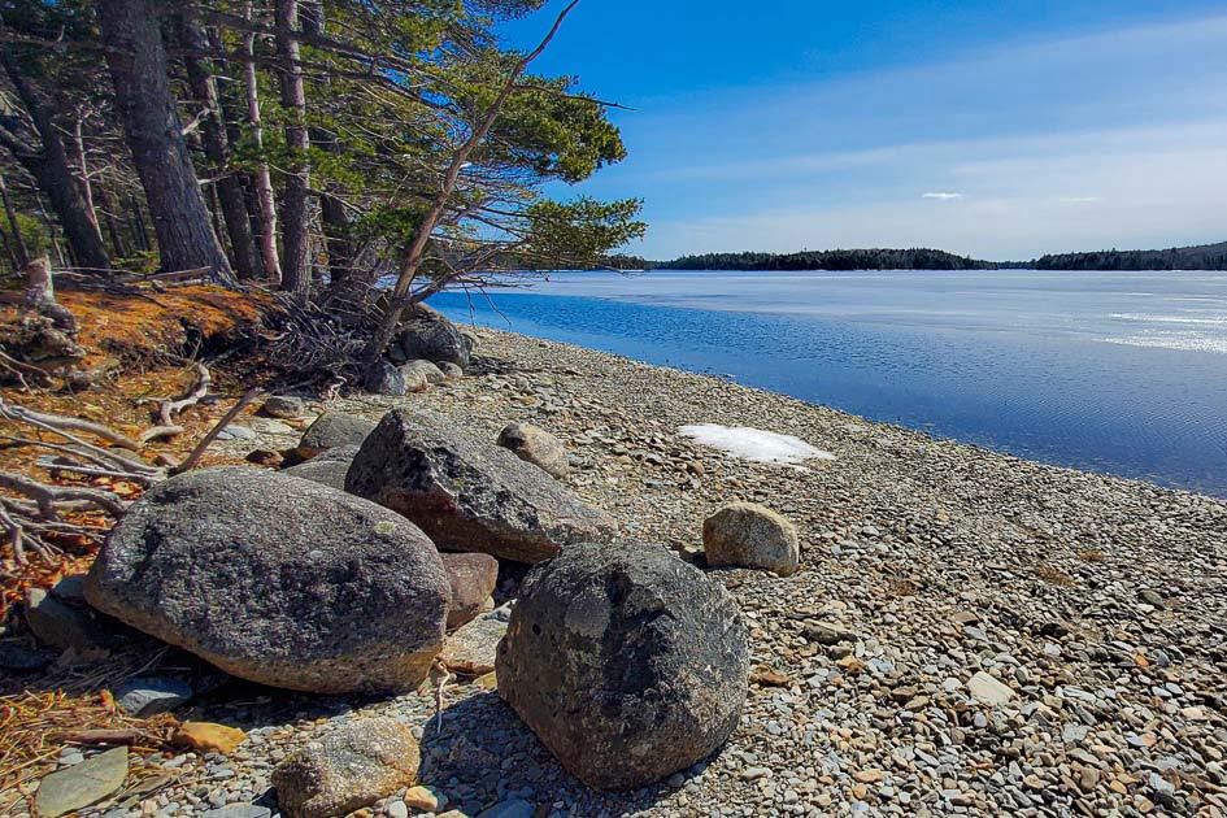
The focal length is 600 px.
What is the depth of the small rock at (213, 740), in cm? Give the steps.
Edges: (172, 732), (242, 743)
Real size ≈ 31.1 cm
Size in the image = √((242 - 172)² + (743 - 732)²) = 71 px
Distance from the camera = focal length × real size / size in the image = 600 × 31.1 / 71 = 262.8 cm
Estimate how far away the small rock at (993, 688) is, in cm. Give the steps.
Edges: (969, 678), (1008, 703)
Real size ≈ 29.6 cm
Size in the image = √((1008 - 969)² + (703 - 678)²) = 46 px
Distance from the camera = focal length × real size / size in the image = 600 × 29.6 / 46 = 386.1 cm
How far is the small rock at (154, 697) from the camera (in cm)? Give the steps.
Edges: (118, 703), (189, 685)
Real size ≈ 33.9 cm
Size in the image = √((189 - 118)² + (703 - 685)²) = 73 px
Distance from the camera = focal length × real size / size in the image = 600 × 33.9 / 73 = 278.6 cm
